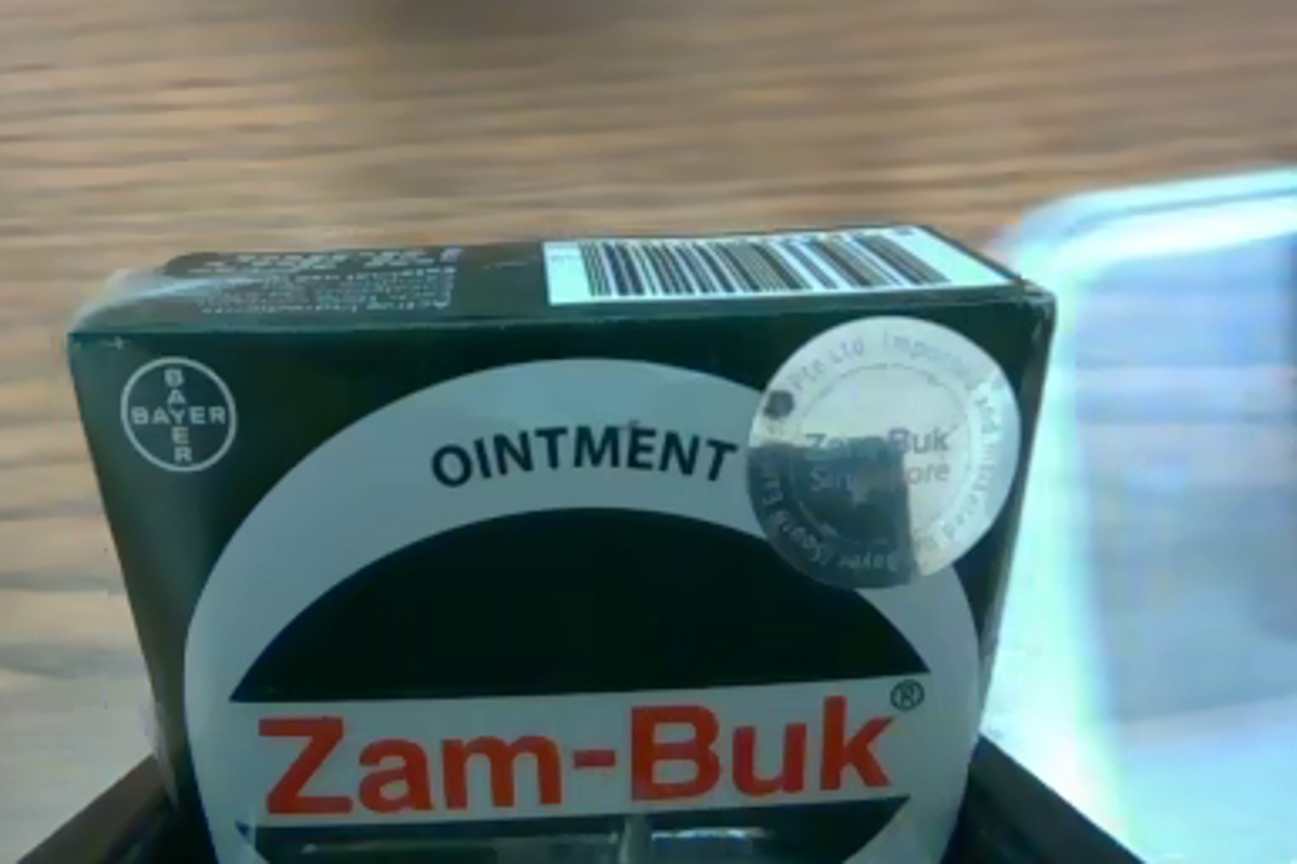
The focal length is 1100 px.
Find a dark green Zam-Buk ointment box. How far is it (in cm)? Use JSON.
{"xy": [562, 502], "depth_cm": 6.8}
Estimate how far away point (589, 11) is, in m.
0.257
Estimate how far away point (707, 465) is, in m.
0.067
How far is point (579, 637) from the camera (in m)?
0.071
